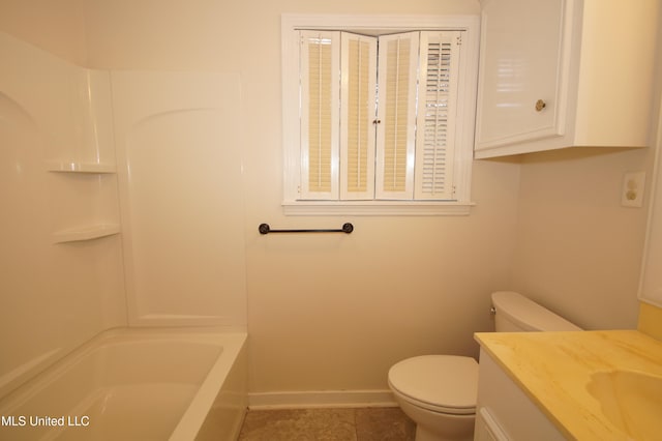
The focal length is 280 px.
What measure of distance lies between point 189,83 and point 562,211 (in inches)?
76.5

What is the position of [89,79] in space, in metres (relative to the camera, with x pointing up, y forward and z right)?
(0.73, 1.47, -1.25)

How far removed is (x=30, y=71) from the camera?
1200 mm

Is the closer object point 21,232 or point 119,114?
point 21,232

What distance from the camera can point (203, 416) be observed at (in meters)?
1.06

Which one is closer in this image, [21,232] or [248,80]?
[21,232]

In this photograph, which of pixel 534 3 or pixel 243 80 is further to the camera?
pixel 243 80

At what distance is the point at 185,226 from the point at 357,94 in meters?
1.20

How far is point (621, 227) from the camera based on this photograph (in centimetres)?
104

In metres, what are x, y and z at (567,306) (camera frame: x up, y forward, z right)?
(-0.39, 1.27, 1.06)

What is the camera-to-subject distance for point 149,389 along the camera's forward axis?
1.54m

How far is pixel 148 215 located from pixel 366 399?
1.66m

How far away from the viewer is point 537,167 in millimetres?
1476

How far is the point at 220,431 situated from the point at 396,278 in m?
1.12

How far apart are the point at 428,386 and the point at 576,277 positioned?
792 mm

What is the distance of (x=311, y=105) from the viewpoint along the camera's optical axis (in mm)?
1533

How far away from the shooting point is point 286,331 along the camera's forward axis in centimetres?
167

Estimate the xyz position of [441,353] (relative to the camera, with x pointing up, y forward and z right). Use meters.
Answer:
(-0.80, 1.70, 0.66)

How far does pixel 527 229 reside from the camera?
5.09 ft

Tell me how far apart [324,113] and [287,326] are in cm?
123

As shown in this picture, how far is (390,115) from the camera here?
5.09ft
